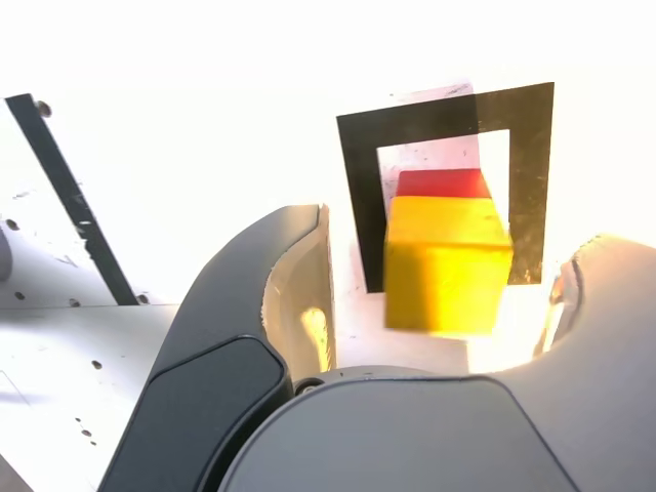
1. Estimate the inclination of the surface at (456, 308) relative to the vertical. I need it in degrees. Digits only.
87
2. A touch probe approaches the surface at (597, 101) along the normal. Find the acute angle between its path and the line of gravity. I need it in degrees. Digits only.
0
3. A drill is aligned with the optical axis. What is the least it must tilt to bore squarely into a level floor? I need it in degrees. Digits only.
32
